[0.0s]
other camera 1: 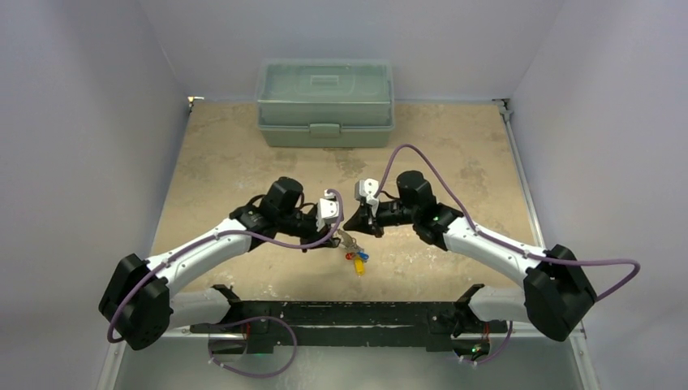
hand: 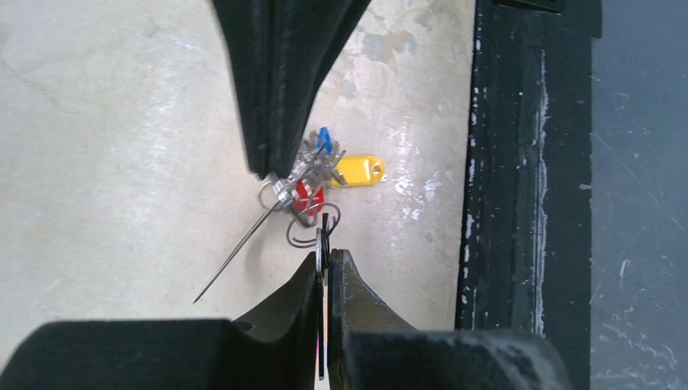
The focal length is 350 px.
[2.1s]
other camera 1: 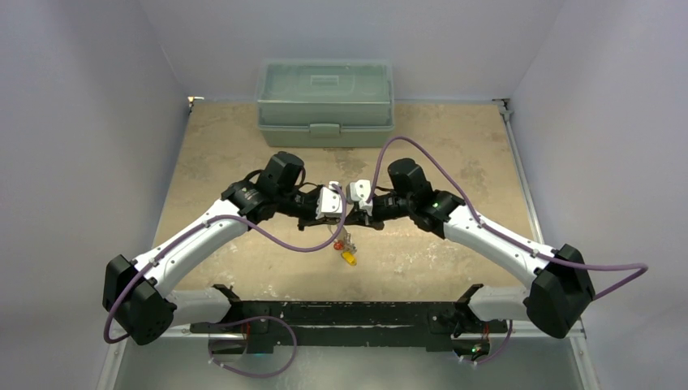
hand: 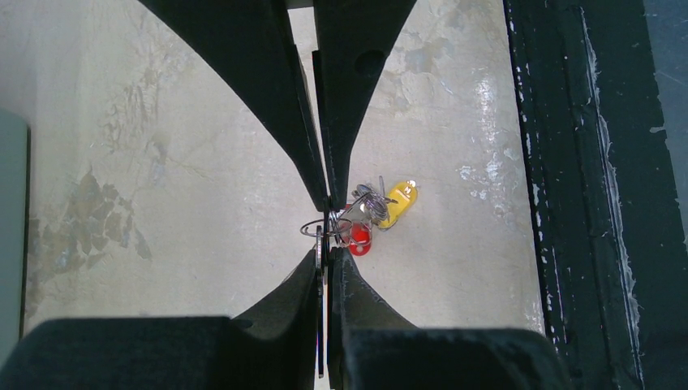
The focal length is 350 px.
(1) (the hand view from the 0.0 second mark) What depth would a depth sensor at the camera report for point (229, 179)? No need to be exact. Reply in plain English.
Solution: Seen from the camera, point (229, 179) lies at a depth of 25 centimetres.
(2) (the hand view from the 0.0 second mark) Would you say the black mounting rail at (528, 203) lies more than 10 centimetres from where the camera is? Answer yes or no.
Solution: Yes
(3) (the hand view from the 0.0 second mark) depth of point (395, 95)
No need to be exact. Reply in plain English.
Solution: From where the picture was taken, point (395, 95) is about 28 centimetres away.
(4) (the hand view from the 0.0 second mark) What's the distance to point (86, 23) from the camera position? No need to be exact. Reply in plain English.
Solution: The image puts point (86, 23) at a depth of 25 centimetres.
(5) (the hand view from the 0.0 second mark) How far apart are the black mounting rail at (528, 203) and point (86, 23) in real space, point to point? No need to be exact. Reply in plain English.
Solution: The distance from the black mounting rail at (528, 203) to point (86, 23) is 36 centimetres.
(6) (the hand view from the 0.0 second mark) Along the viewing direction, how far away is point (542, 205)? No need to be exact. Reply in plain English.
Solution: Seen from the camera, point (542, 205) lies at a depth of 29 centimetres.
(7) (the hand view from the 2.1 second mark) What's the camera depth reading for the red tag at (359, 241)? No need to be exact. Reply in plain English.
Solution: Along the camera's viewing axis, the red tag at (359, 241) is 32 centimetres out.
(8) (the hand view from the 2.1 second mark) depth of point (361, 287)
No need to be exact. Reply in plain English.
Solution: The range from the camera to point (361, 287) is 10 centimetres.
